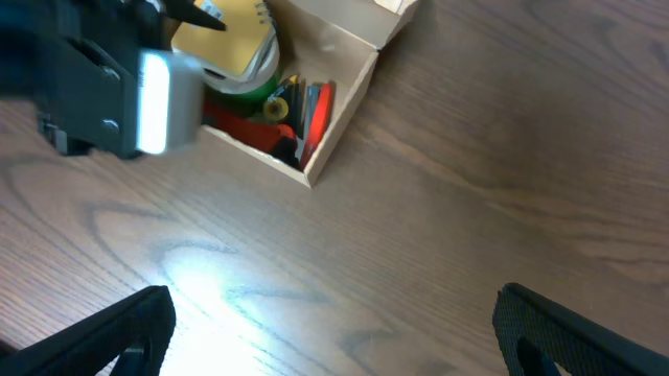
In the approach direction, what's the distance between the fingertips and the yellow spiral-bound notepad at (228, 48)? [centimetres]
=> around 26.0 centimetres
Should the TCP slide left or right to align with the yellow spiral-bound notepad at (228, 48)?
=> left
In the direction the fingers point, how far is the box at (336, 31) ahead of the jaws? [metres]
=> around 0.279 metres
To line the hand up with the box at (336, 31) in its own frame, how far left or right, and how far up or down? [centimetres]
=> right: 0.2 centimetres / up: 7.1 centimetres
